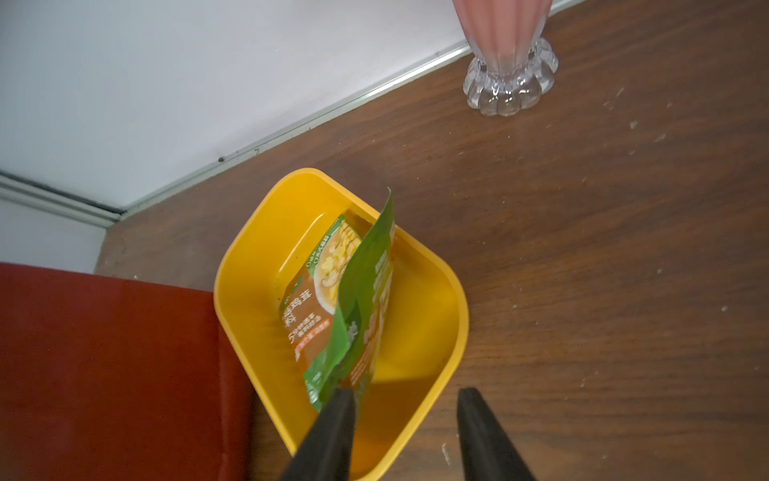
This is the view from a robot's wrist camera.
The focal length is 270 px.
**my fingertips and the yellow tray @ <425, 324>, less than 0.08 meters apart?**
No.

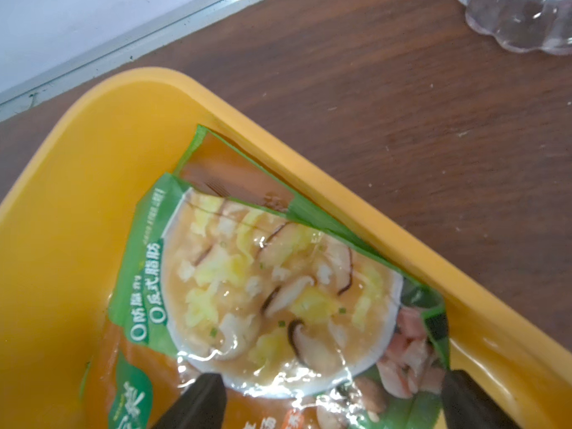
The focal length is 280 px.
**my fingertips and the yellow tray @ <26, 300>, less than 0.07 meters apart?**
No.

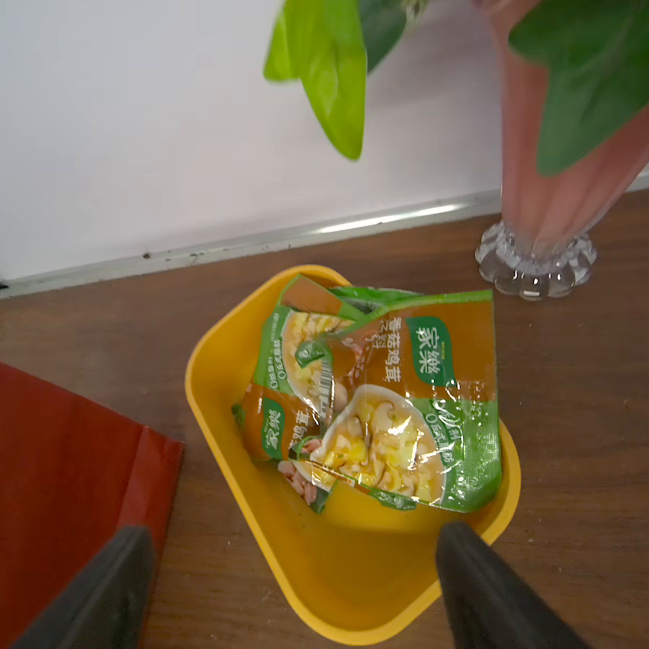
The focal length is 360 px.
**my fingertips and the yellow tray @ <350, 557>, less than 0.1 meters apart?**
No.

